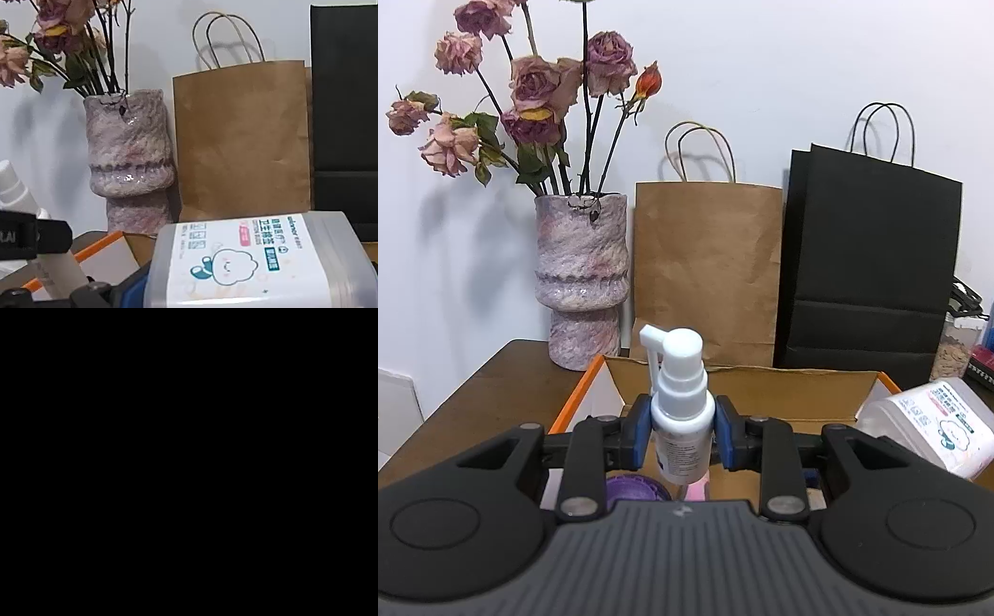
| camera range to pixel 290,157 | 18 inches |
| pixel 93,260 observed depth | 15 inches |
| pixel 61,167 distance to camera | 29 inches |
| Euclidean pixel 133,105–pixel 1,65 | 8 inches |
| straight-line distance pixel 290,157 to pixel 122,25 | 15 inches |
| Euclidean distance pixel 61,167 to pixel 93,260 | 16 inches |
